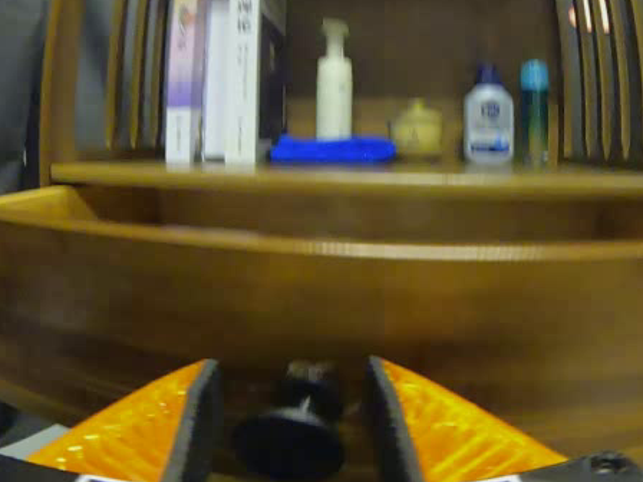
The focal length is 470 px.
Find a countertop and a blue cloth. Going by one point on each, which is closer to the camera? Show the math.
Countertop: pixel (523, 180), depth: about 31.3 cm
Blue cloth: pixel (332, 151), depth: about 50.7 cm
Comparison: 31.3 < 50.7
Closer: countertop
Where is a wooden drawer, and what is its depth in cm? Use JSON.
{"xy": [379, 319], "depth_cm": 15.8}
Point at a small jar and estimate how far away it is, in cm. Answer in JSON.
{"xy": [418, 129], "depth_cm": 55.6}
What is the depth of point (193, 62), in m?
0.49
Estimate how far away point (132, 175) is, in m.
0.36
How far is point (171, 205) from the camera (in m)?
0.47
